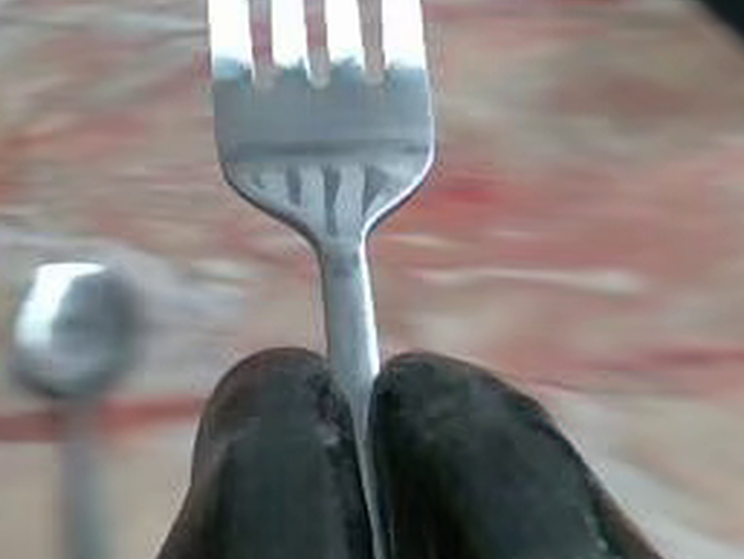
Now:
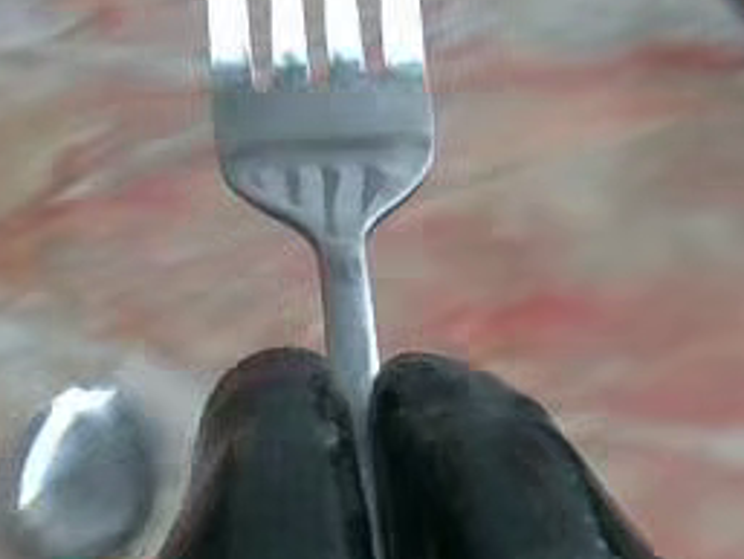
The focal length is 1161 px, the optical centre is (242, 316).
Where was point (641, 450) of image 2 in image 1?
[529, 288]
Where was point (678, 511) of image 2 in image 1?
[557, 327]
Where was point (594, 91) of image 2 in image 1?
[496, 23]
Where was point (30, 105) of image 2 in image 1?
out of view
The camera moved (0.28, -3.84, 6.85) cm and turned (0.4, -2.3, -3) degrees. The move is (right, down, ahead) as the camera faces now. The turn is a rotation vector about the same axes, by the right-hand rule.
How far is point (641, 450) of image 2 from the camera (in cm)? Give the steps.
In image 1: (529, 288)
Lens distortion: small
With the camera's turn undone = (529, 288) rotated by (-0.4, 2.3, 3) degrees = (580, 312)
Disparity in y = 312 - 450 = -138 px
Pixels from centre = 312 - 316 = -4 px
Depth = (focal length * move down - pixels from centre * move ahead) / disparity = (1161 * (-3.84) - (-4) * 6.85) / (-138) = (-4458.24 - (-27.4)) / (-138) = -4430.84 / (-138) = 32.1 cm
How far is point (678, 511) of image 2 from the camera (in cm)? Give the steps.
In image 1: (557, 327)
Lens distortion: small
With the camera's turn undone = (557, 327) rotated by (-0.4, 2.3, 3) degrees = (606, 353)
Disparity in y = 353 - 511 = -158 px
Pixels from centre = 353 - 316 = 37 px
Depth = (focal length * move down - pixels from centre * move ahead) / disparity = (1161 * (-3.84) - 37 * 6.85) / (-158) = (-4458.24 - 253.45) / (-158) = -4711.69 / (-158) = 29.8 cm
